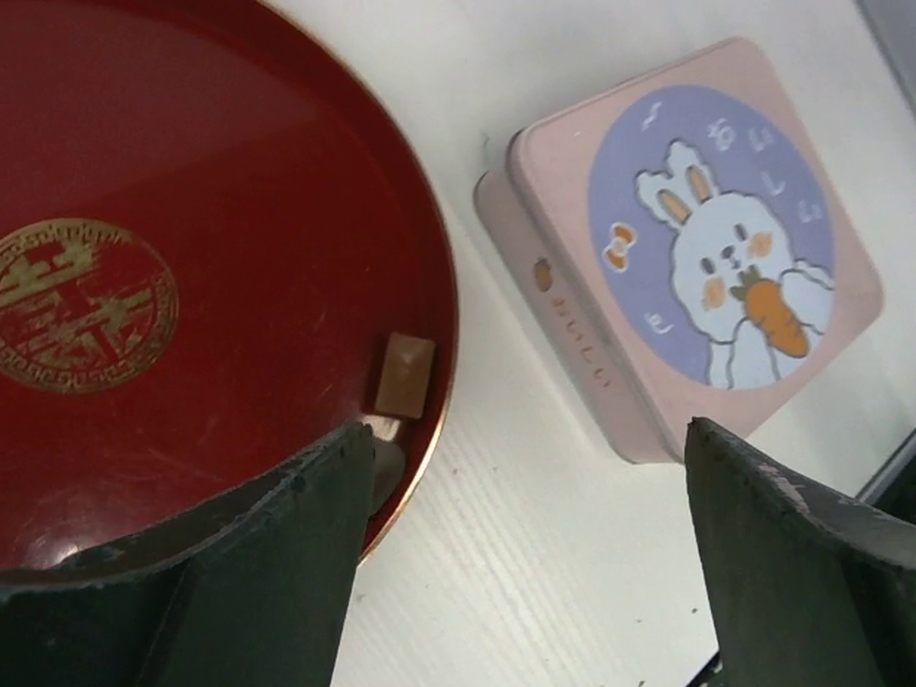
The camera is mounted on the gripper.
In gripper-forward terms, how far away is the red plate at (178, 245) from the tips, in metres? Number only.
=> 0.127
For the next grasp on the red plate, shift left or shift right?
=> left
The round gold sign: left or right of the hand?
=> left
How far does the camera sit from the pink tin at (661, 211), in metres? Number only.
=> 0.312
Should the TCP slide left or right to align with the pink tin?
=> right
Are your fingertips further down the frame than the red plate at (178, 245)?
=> yes
